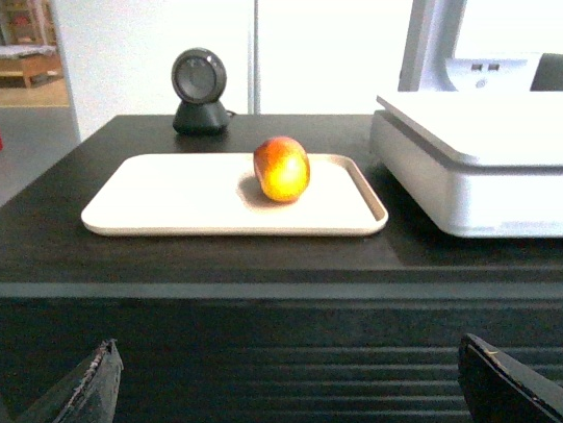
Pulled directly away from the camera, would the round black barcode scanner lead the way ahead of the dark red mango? yes
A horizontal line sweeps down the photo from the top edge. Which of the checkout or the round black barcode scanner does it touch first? the round black barcode scanner
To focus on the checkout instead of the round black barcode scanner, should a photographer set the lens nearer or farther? nearer
